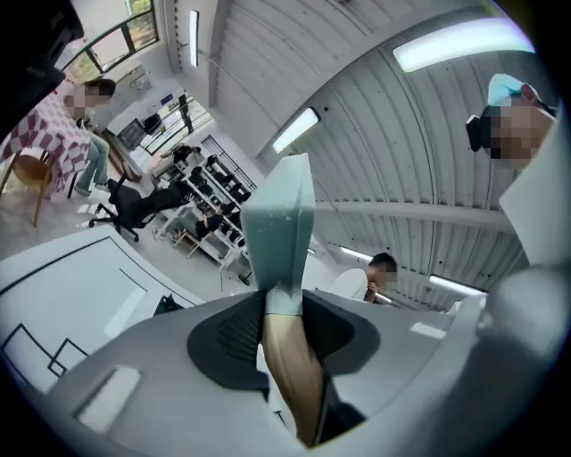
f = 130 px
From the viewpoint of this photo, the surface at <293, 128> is 1614 mm away.
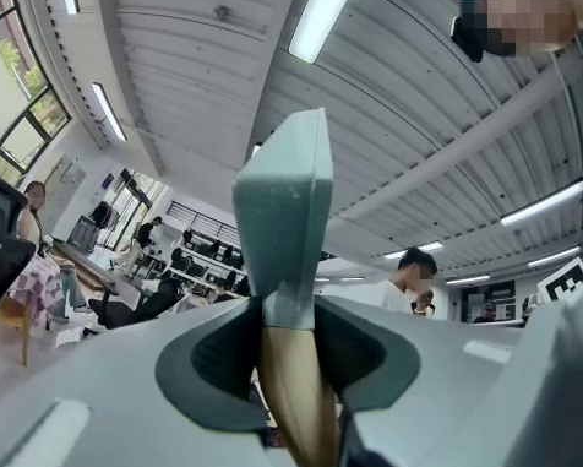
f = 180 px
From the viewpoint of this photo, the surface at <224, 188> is 3566 mm away.
